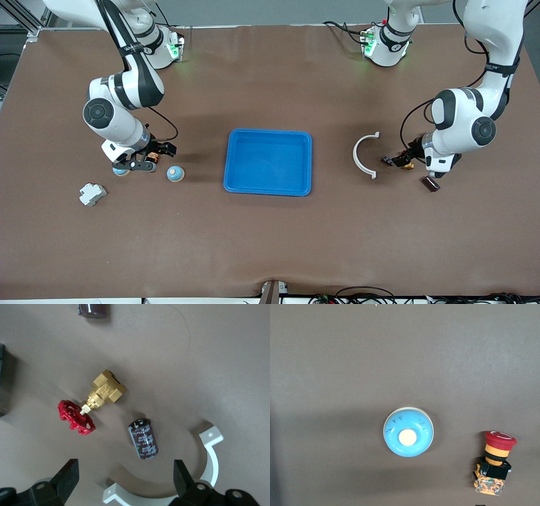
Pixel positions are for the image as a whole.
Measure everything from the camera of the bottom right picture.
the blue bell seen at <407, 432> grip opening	2 in.
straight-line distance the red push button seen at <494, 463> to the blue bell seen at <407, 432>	4 in.
